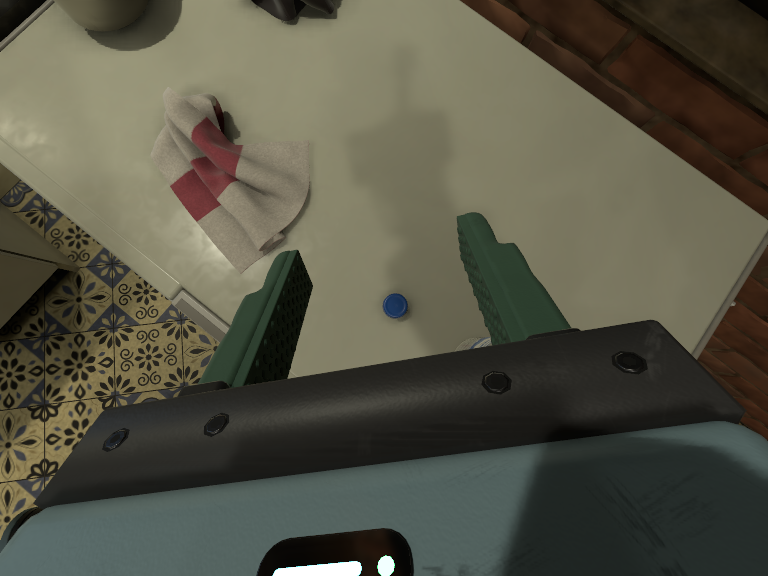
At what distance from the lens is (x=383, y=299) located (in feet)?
1.470

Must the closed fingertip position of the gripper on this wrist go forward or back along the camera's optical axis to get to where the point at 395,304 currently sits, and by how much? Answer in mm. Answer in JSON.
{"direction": "forward", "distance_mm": 283}

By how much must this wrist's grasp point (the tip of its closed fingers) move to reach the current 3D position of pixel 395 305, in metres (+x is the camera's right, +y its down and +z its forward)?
(0.016, 0.037, 0.283)

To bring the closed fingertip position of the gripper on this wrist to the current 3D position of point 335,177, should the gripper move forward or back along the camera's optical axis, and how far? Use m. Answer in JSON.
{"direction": "forward", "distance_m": 0.316}

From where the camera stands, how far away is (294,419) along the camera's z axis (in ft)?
0.202

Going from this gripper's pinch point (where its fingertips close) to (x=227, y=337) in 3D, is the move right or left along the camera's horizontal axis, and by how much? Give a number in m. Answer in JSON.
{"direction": "left", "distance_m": 0.046}

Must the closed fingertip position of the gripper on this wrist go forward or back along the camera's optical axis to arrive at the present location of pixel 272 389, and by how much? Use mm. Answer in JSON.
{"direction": "back", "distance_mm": 83}

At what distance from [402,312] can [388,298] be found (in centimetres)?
2.4

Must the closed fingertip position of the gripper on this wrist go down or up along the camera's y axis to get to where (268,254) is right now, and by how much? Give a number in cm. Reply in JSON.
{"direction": "up", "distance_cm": 2.8}

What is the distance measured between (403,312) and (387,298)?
0.086ft

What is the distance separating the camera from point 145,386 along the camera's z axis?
3.628 ft

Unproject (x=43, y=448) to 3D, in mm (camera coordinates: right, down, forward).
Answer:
(-1032, 486, 1070)

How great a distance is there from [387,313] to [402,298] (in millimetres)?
26

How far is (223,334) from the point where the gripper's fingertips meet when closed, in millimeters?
351

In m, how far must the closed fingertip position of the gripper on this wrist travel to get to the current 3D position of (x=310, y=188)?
0.346

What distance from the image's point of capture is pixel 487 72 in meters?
0.498

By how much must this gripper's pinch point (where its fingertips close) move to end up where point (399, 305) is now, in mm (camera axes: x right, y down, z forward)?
(21, 37, 283)

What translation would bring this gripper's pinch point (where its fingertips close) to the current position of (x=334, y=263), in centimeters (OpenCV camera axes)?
(-6.2, -1.6, 30.0)

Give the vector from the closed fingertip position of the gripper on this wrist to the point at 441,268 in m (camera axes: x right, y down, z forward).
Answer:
(0.076, -0.010, 0.305)

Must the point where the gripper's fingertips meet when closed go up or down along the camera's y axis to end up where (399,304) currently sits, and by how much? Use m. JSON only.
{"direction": "down", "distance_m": 0.035}
